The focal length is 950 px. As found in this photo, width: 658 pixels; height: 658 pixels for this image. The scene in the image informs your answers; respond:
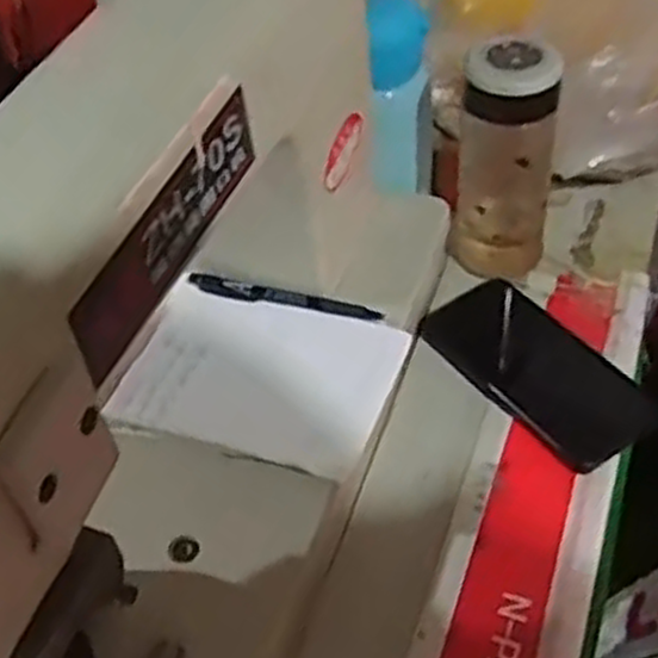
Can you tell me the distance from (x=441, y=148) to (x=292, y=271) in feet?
0.688

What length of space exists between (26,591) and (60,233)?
172 millimetres

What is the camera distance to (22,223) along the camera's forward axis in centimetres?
45.6

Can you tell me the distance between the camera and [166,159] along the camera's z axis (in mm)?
412

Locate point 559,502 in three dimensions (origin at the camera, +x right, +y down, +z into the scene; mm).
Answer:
(142, 107, 583)

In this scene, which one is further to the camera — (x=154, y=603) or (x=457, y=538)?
(x=457, y=538)

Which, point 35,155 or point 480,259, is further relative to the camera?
point 480,259

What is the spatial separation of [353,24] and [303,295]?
0.591 ft

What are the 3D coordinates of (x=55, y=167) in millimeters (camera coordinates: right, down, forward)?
(-136, -80, 477)

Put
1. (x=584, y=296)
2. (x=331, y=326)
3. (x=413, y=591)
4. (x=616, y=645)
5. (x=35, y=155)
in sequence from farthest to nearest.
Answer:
(x=616, y=645), (x=584, y=296), (x=331, y=326), (x=413, y=591), (x=35, y=155)

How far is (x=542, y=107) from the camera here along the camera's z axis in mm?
608

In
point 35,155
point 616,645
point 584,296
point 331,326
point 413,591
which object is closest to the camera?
point 35,155

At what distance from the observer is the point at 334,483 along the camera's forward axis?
1.783 feet

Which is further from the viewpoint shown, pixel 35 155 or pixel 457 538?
pixel 457 538

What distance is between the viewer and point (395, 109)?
695 millimetres

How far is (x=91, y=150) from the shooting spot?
1.621ft

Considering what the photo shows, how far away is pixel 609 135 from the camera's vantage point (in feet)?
2.251

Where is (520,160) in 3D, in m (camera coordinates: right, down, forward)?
(0.128, -0.113, 0.647)

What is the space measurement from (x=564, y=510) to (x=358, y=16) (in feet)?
1.124

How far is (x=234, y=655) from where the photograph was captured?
48.2 centimetres

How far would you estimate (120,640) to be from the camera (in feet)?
1.592

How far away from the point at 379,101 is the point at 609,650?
739 millimetres

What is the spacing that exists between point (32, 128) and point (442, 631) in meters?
0.348
